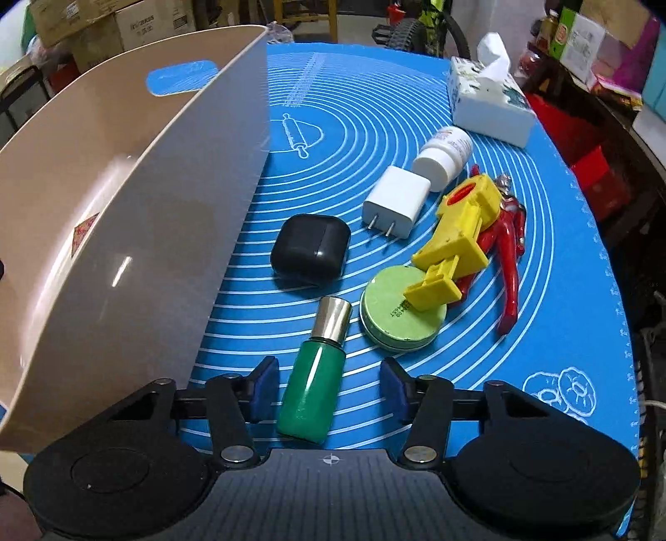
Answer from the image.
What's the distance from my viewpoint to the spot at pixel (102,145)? Approximately 22.9 centimetres
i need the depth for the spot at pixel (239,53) Approximately 12.3 centimetres
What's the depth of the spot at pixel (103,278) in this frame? Approximately 7.3 centimetres
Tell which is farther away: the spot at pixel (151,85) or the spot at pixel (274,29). The spot at pixel (274,29)
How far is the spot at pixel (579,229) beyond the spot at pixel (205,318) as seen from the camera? Approximately 6.3 centimetres
